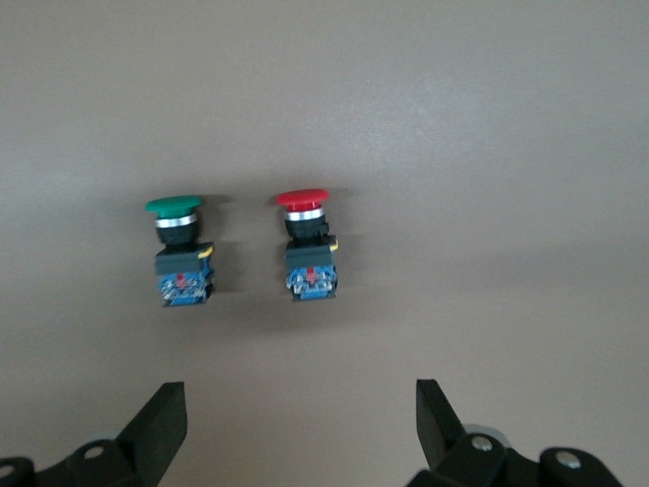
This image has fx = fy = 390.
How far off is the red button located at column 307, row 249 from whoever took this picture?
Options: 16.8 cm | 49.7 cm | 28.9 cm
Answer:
28.9 cm
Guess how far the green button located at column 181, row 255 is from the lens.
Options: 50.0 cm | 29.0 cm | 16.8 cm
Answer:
29.0 cm
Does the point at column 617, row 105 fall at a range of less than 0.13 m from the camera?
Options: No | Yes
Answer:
No
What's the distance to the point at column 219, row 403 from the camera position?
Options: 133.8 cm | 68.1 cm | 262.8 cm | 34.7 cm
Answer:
34.7 cm
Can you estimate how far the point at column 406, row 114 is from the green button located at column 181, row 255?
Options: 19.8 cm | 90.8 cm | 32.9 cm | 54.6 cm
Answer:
19.8 cm
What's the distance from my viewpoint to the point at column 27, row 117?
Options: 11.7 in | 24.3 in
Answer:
11.7 in
